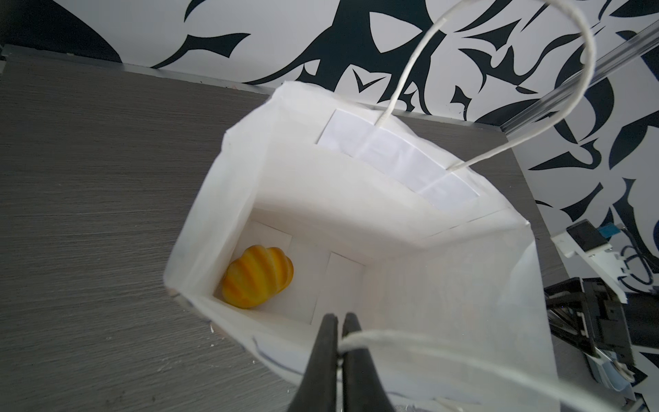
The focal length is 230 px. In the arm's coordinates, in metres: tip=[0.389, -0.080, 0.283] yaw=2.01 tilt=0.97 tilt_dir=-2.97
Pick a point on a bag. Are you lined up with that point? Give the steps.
Bag: at (470, 241)
Going straight down, the gripper lands at: (264, 322)
Offset right in the picture ~ 0.144 m
Offset up in the picture ~ 0.059 m
Picture right, in the arm's axes = (cos(yaw), sin(yaw)) = (cos(2.01), sin(2.01)) = (-0.425, 0.905)
Picture up, in the arm's axes = (-sin(yaw), cos(yaw)) = (-0.905, -0.425)
Move = offset right * picture right + offset up * picture up = 0.144 * (-0.425, 0.905) + 0.059 * (-0.905, -0.425) = (-0.115, 0.105) m
Goal = tip + move = (0.389, -0.080) + (-0.115, 0.105) = (0.274, 0.025) m
Distance to move = sqrt((-0.115)**2 + 0.105**2) = 0.156 m
Lined up (within 0.02 m)? 0.156 >= 0.02, so no
